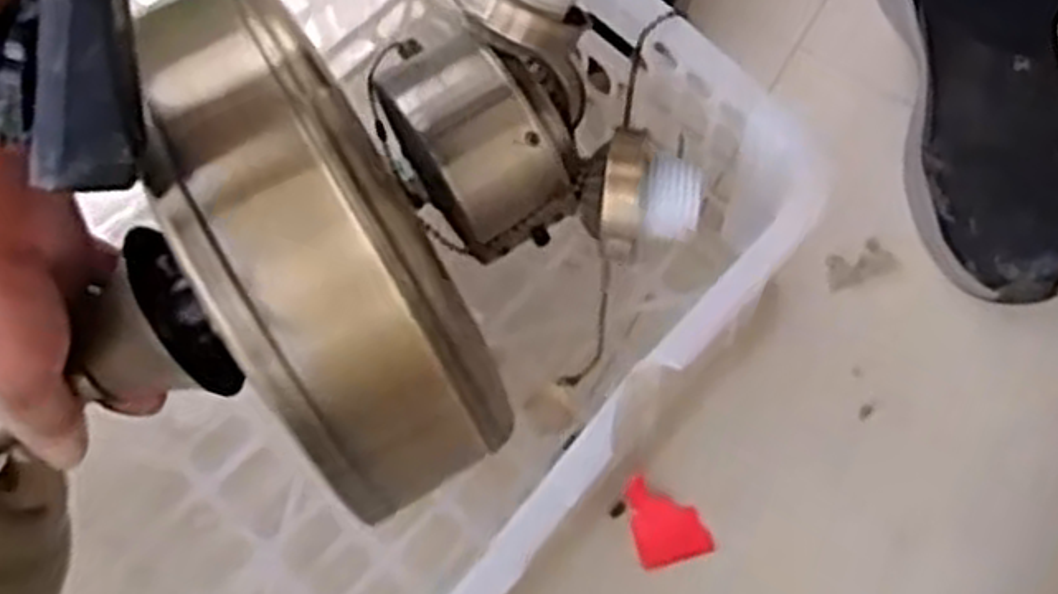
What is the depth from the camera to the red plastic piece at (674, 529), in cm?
62.1
